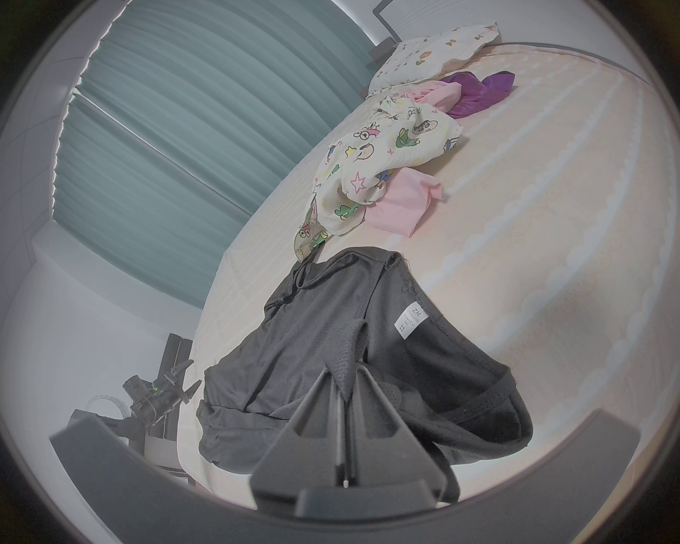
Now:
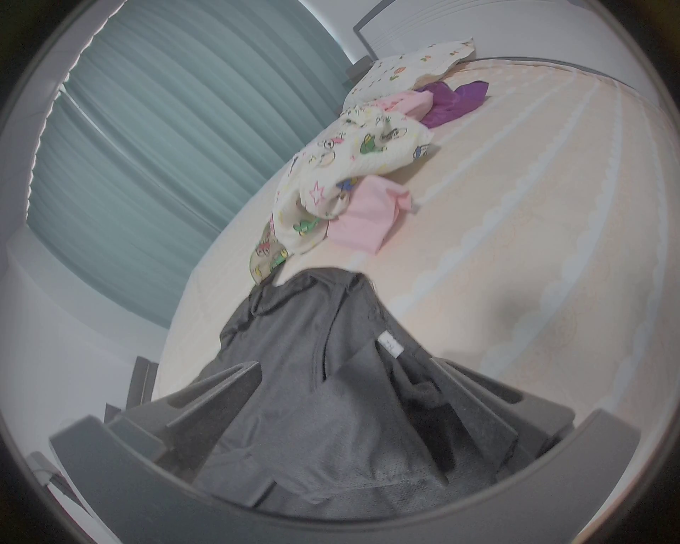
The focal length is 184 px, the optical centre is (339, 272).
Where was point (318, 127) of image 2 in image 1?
[343, 109]
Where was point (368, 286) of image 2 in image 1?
[403, 264]
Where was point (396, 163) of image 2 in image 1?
[428, 156]
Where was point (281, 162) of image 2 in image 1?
[308, 146]
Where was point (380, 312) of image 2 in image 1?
[412, 286]
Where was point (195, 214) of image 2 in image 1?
[225, 198]
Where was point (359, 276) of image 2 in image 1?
[396, 255]
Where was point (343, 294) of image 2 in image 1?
[382, 270]
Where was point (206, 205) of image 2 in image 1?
[235, 189]
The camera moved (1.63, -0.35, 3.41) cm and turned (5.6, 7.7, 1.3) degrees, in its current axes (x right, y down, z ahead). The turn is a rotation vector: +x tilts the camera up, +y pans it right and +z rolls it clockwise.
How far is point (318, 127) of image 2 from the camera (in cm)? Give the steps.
In image 1: (343, 109)
Lens distortion: too large to triangulate
Estimated depth ~ 119.1 cm
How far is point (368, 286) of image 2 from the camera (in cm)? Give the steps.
In image 1: (403, 264)
Lens distortion: small
Without the rotation = (403, 264) rotated by (-5.6, -7.7, -1.3) degrees = (376, 281)
Parallax in x = 376 - 368 = 8 px, too small to triangulate
Estimated depth ~ 16.8 cm
